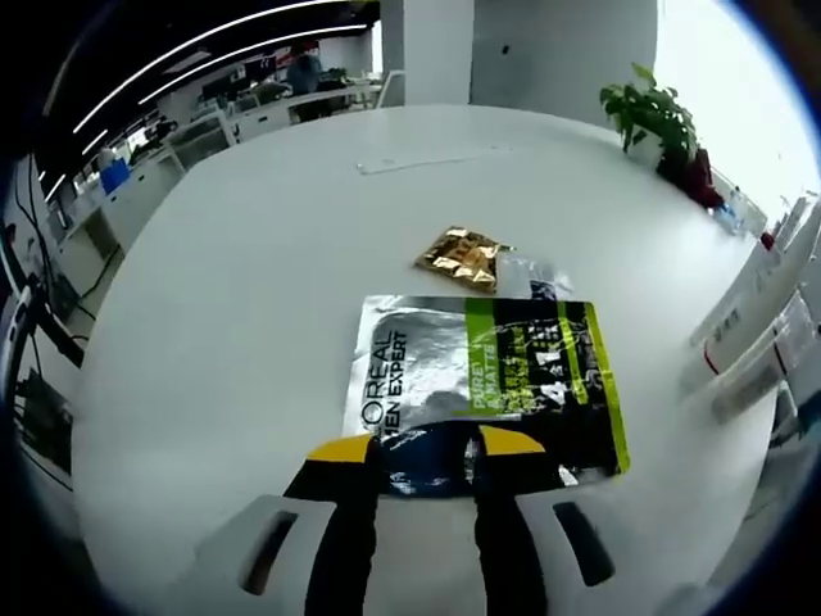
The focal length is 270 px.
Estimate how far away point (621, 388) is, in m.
0.132
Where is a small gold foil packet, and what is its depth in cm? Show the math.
Position in the image: (463, 256)
Edges: (433, 244), (495, 269)
Span in the image = √((495 − 433)² + (269 − 244)²) = 67 px
Real span ≈ 5.4 cm
Distance from the camera = focal length × real span / span in the image = 270 × 5.4 / 67 = 21.8 cm
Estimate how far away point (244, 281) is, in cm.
19.7
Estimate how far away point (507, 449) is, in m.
0.081
